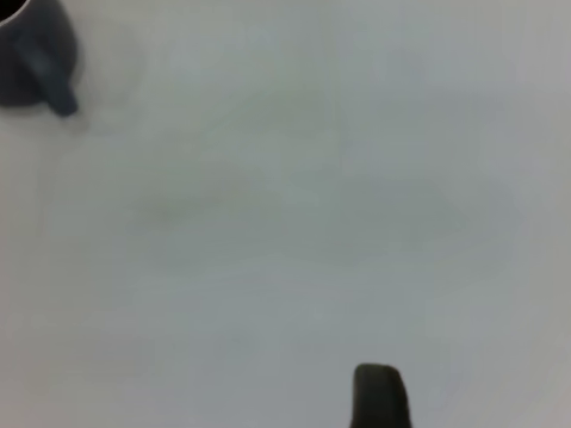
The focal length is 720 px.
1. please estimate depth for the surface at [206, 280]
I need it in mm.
494mm
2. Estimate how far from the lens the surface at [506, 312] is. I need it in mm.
487mm
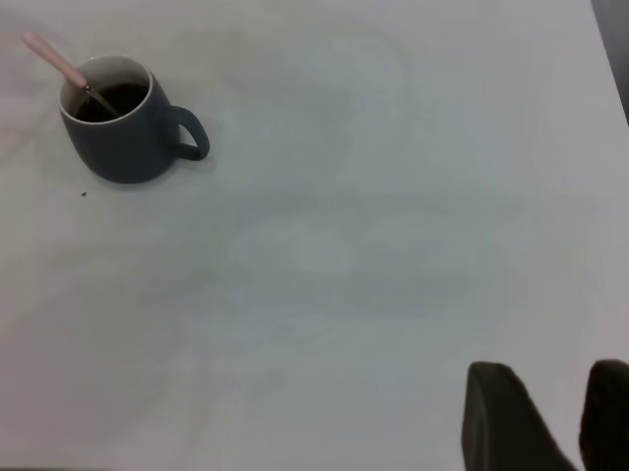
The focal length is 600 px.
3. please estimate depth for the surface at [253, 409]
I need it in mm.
463mm
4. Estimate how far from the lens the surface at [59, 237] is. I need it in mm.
538mm
